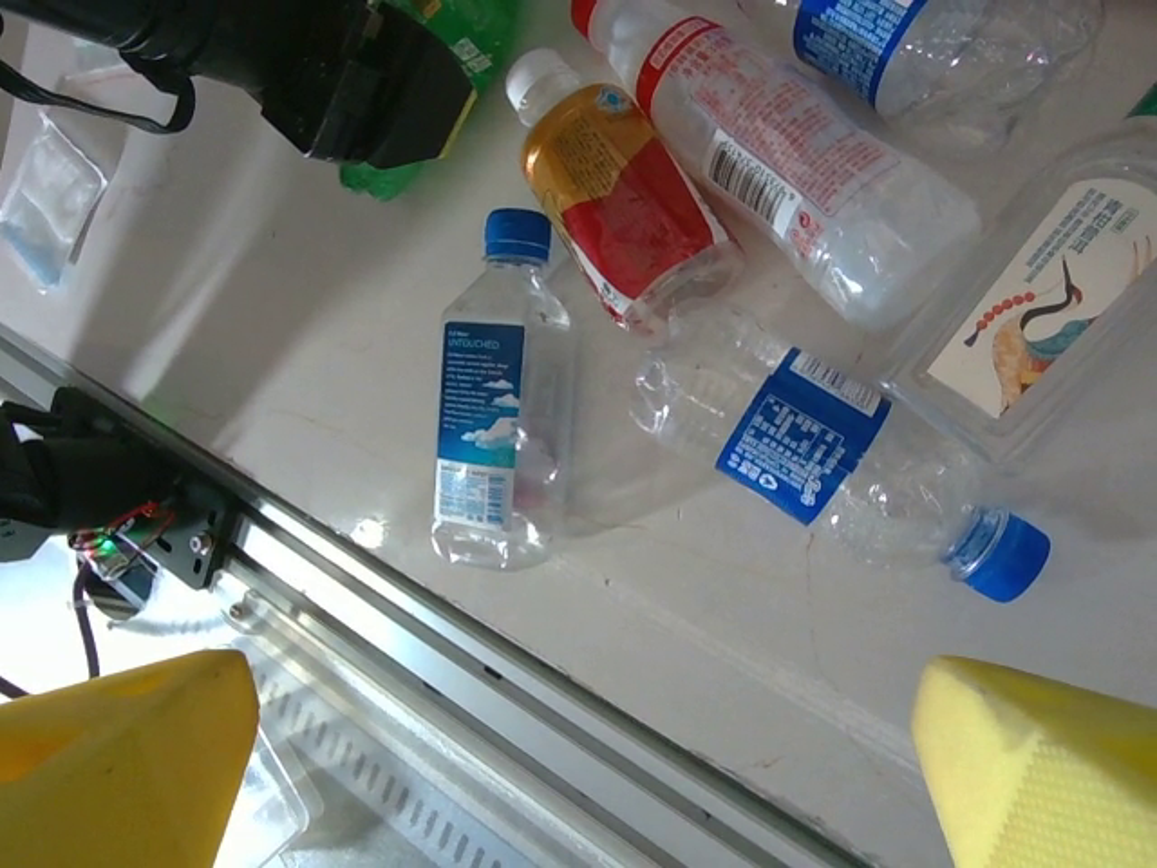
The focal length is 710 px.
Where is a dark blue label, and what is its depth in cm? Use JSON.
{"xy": [814, 443], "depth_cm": 24.7}
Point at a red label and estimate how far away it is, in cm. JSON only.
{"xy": [624, 199], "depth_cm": 27.7}
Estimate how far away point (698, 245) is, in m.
0.270
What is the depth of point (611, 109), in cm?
29.0
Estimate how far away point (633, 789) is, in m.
0.341
